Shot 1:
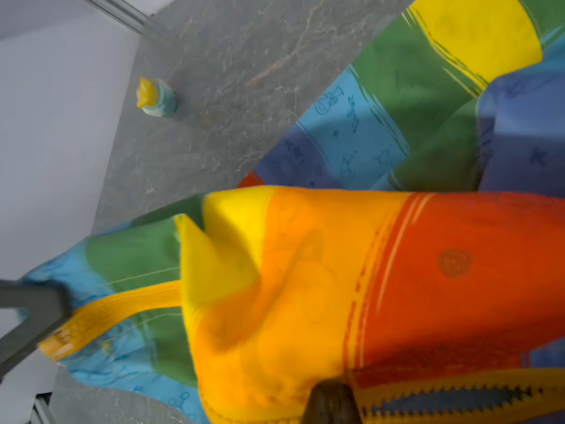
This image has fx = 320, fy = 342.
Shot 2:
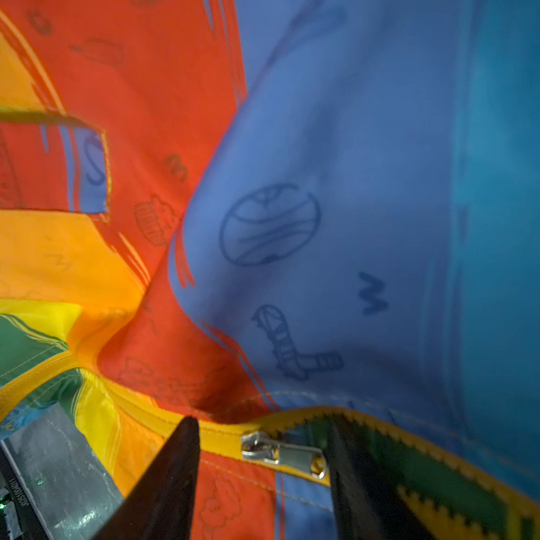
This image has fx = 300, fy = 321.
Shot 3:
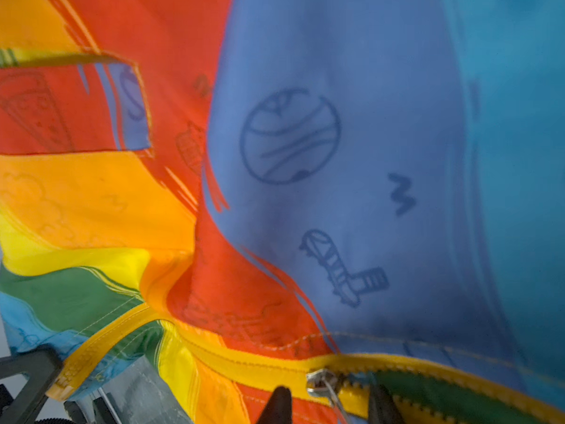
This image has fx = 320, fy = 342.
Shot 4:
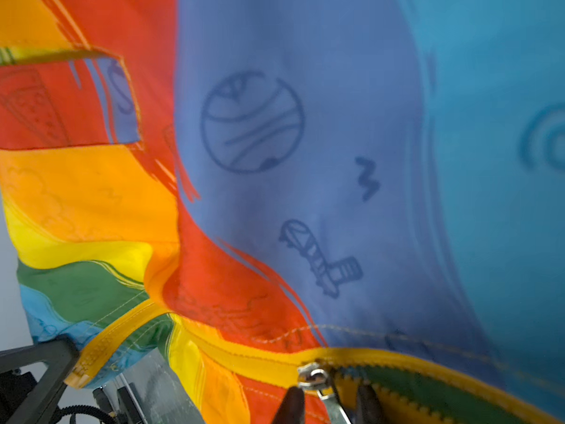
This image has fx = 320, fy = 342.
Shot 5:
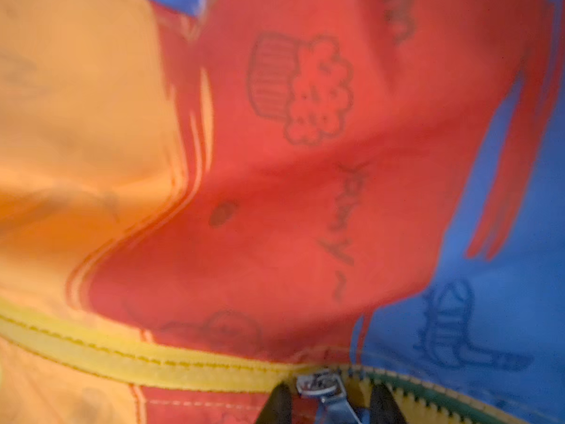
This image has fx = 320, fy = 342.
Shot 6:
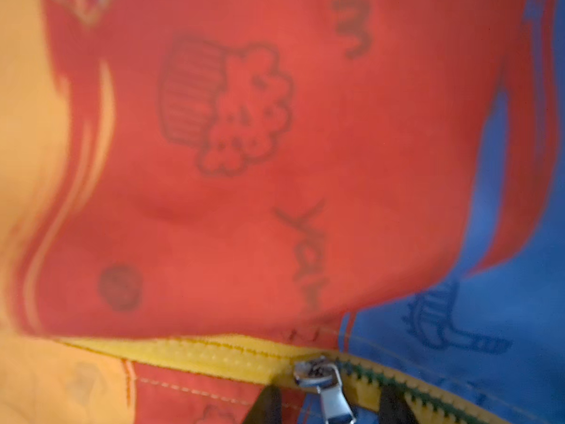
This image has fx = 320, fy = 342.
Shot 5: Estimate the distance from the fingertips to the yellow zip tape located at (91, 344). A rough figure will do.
72 mm
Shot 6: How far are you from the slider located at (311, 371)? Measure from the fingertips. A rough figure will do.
14 mm
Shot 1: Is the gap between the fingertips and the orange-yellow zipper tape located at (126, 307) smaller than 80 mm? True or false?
false
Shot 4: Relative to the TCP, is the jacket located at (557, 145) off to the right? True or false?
true
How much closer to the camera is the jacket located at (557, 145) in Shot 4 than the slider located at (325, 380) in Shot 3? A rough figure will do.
54 mm
